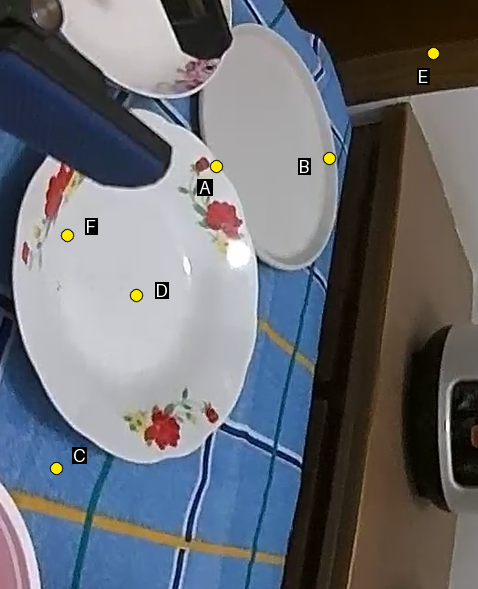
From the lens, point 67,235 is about twenty-six centimetres away.
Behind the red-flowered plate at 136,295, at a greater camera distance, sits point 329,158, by twenty-one centimetres.
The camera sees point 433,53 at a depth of fifty-five centimetres.
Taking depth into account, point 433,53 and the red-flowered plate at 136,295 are forty-five centimetres apart.
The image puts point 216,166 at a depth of thirty-two centimetres.
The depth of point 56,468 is twenty-four centimetres.
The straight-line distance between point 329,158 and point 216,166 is twenty-one centimetres.
